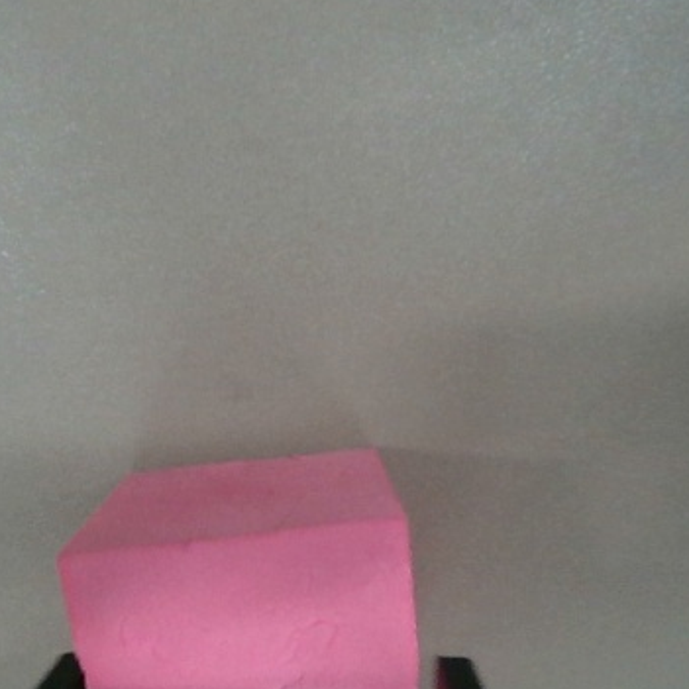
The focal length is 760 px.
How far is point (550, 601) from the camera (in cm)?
18.7
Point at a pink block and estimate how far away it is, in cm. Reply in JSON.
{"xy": [238, 593], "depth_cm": 12.7}
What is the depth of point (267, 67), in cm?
16.5
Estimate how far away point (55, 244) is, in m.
0.172
